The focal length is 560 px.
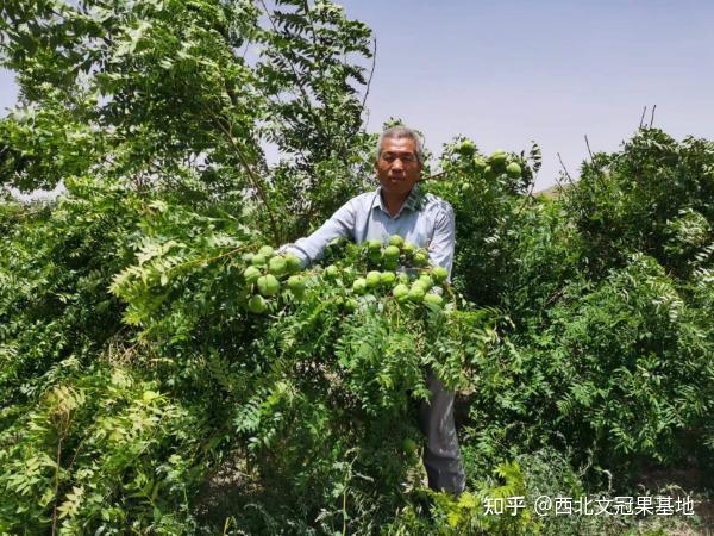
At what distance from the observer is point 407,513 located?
2561 millimetres

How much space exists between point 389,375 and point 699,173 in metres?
2.99

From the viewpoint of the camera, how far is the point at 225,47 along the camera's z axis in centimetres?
338

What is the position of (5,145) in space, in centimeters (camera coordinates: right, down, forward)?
(-269, -93, 429)

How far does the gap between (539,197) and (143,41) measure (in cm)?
296

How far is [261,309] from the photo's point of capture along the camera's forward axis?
2145 millimetres

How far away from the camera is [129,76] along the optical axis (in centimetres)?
264

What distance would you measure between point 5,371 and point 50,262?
2.35ft

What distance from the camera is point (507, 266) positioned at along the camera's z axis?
383 centimetres

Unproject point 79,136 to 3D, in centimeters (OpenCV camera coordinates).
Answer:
(-155, -73, 312)

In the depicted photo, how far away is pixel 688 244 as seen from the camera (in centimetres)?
361

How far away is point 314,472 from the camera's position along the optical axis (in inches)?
98.5

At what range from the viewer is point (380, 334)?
2148 millimetres

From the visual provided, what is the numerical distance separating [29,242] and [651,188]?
4.31m

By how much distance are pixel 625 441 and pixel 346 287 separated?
1877 mm

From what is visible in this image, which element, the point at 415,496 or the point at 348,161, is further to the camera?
the point at 348,161

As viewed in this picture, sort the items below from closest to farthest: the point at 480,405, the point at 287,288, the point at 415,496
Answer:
the point at 287,288
the point at 415,496
the point at 480,405

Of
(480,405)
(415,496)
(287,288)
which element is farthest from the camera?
(480,405)

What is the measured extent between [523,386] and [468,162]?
4.72ft

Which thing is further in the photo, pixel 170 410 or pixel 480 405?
pixel 480 405

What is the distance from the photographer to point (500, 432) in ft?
11.2

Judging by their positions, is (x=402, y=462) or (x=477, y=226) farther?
(x=477, y=226)

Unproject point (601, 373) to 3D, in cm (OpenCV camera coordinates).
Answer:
(145, 63, 333)
